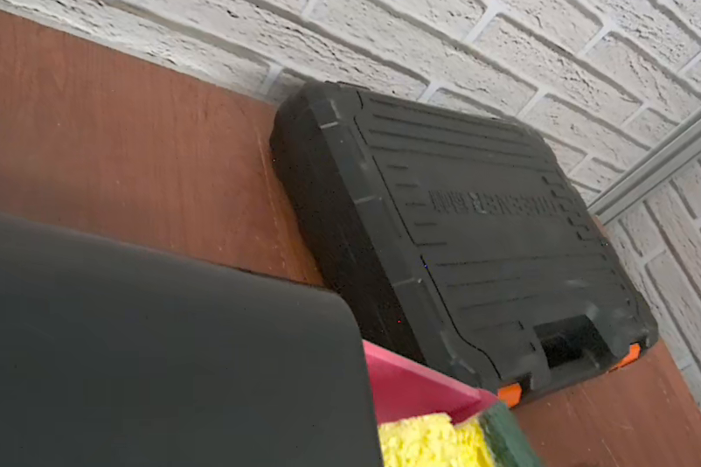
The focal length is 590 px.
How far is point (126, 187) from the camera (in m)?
0.403
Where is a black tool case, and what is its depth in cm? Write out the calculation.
Location: (463, 251)
Endpoints: (358, 88), (549, 391)
Span in the image = sqrt((549 - 358)**2 + (391 - 88)**2) = 358 px
Actual span ~ 27.1 cm
Distance = focal length * actual span / span in the image = 590 * 27.1 / 358 = 44.7 cm
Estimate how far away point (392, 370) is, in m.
0.222
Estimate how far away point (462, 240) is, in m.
0.461
